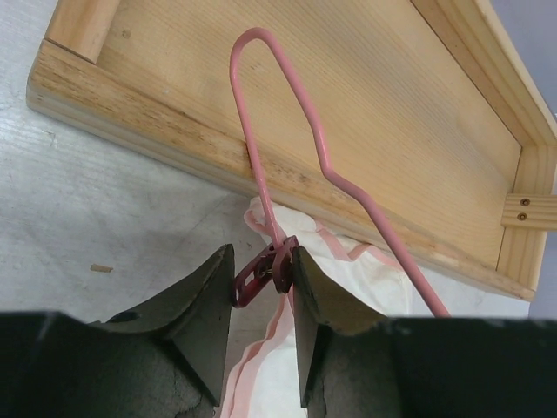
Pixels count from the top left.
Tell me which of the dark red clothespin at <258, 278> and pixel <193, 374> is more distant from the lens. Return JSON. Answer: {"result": "dark red clothespin at <258, 278>"}
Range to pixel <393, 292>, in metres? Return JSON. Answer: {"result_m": 0.315}
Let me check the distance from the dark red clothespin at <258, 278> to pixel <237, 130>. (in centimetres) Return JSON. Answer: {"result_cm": 10.3}
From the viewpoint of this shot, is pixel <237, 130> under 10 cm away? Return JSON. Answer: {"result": false}
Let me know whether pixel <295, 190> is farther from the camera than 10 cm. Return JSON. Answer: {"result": true}
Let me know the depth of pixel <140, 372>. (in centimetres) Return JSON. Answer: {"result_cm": 5.2}
